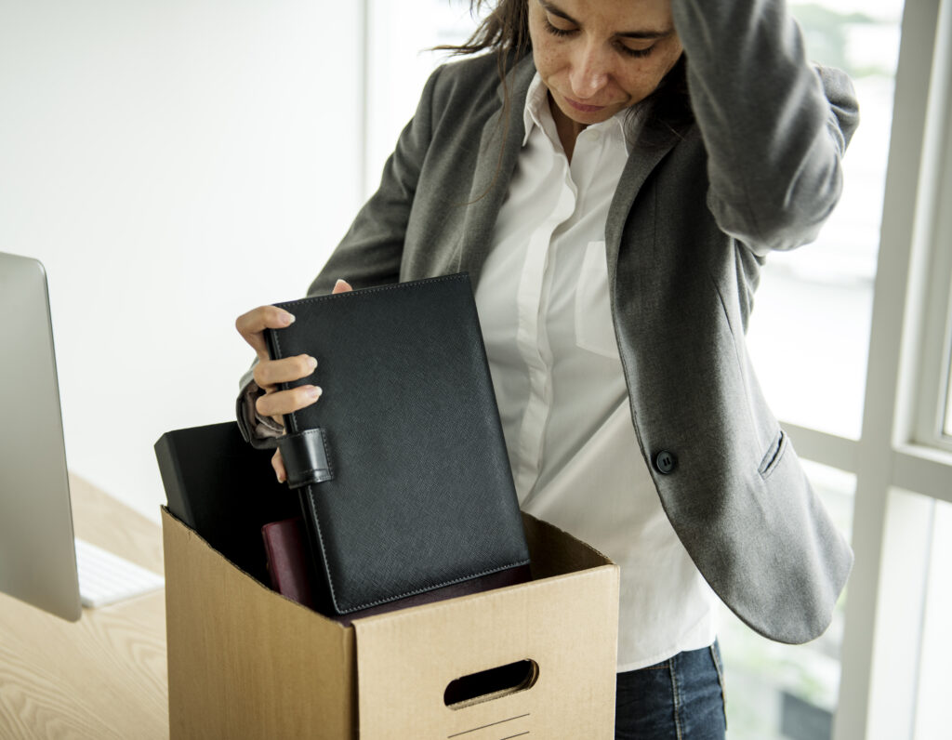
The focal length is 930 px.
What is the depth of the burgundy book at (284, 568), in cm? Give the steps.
Edges: (289, 518), (303, 605)
Actual span ≈ 7.8 cm
Span in the image = √((303 - 289)² + (605 - 518)²) = 88 px
Distance = focal length · actual span / span in the image = 930 · 7.8 / 88 = 82.4 cm
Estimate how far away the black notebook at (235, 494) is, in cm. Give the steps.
Edges: (164, 433), (270, 586)
Actual span ≈ 19.4 cm
Span in the image = √((270 - 164)² + (586 - 433)²) = 186 px
Distance = focal length · actual span / span in the image = 930 · 19.4 / 186 = 97.0 cm
